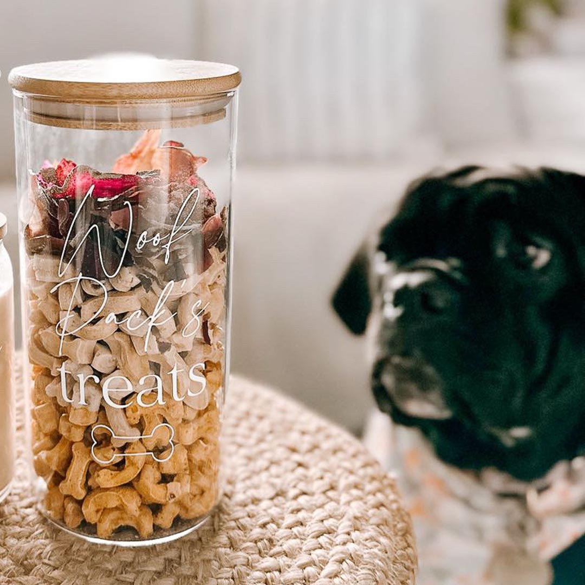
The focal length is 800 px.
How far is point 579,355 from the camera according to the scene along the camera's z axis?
0.97 meters

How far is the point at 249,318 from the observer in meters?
1.47

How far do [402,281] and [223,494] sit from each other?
42cm

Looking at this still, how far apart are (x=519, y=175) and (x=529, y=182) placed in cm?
2

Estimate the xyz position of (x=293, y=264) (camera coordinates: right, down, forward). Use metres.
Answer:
(0.00, -0.05, 1.43)

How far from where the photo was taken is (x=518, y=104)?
1.87 meters

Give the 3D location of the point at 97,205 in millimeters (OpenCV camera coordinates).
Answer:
(-121, -54, 492)

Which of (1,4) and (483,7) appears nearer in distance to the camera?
(1,4)

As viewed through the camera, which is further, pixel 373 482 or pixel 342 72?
pixel 342 72

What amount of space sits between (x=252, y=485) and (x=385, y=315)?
0.40 m

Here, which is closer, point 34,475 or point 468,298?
point 34,475

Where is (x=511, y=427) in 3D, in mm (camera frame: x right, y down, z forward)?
(283, 174, 1031)

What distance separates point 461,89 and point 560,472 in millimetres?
952

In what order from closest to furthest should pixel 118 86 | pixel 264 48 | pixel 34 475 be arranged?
pixel 118 86 < pixel 34 475 < pixel 264 48

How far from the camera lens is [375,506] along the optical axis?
0.64 metres

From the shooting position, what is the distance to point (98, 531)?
22.5 inches

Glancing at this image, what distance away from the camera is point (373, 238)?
1098 mm

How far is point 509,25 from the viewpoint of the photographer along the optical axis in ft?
7.25

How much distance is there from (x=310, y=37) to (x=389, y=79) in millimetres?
179

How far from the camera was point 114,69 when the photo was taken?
534 mm

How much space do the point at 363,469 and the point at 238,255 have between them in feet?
2.53

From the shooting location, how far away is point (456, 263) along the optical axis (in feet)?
3.26

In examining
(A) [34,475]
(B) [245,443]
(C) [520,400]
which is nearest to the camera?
(A) [34,475]
